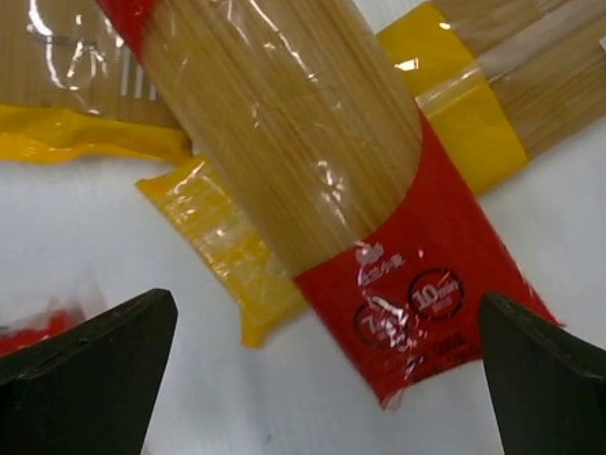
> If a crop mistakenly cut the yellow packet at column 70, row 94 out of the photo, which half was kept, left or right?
Right.
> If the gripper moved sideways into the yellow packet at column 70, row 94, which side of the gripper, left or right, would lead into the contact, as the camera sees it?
Left.
